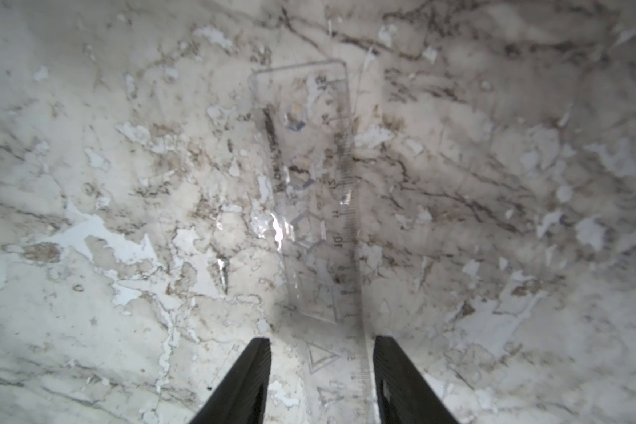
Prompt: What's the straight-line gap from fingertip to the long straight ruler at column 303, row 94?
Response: 3.5 in

